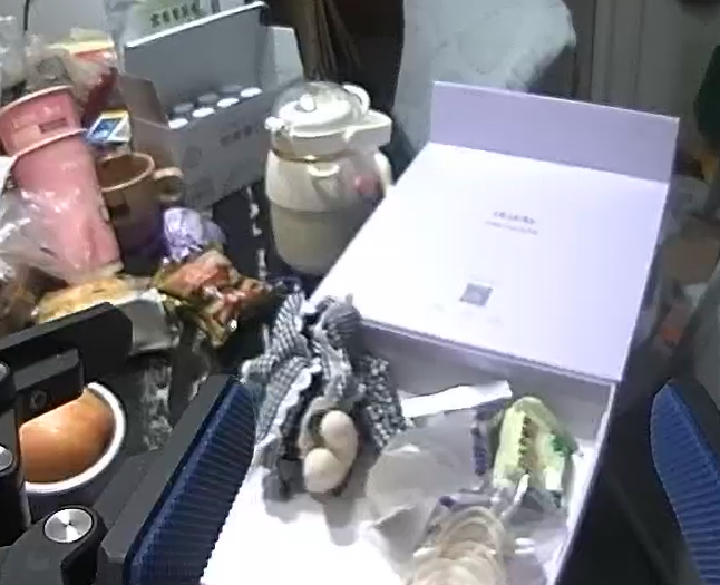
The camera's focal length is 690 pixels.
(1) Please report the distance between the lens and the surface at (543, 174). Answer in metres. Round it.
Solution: 0.56 metres
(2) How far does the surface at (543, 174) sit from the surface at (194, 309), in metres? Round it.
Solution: 0.32 metres
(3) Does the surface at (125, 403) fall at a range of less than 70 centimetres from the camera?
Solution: yes
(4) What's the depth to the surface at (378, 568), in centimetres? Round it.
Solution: 38 centimetres
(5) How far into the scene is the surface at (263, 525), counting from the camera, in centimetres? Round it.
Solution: 41 centimetres
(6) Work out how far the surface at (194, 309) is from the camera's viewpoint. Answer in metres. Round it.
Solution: 0.57 metres
